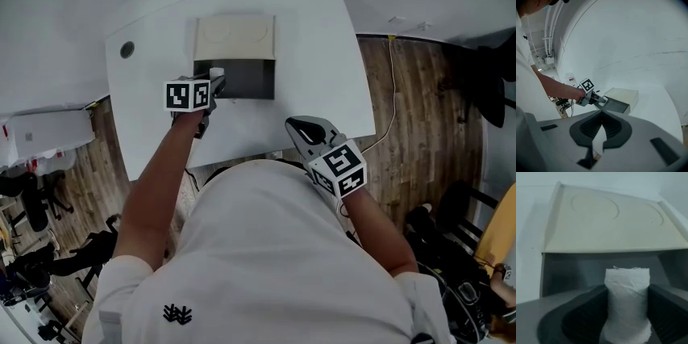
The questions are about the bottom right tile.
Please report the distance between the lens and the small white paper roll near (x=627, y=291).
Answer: approx. 0.099 m
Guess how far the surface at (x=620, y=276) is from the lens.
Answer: approx. 0.101 m
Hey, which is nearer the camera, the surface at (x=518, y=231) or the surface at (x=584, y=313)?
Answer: the surface at (x=584, y=313)
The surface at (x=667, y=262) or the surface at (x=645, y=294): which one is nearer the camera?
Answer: the surface at (x=645, y=294)
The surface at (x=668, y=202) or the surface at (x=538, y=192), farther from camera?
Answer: the surface at (x=668, y=202)
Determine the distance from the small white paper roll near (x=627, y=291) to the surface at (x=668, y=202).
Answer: approx. 0.652 m
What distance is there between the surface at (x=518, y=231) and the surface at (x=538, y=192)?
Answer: approx. 0.125 m
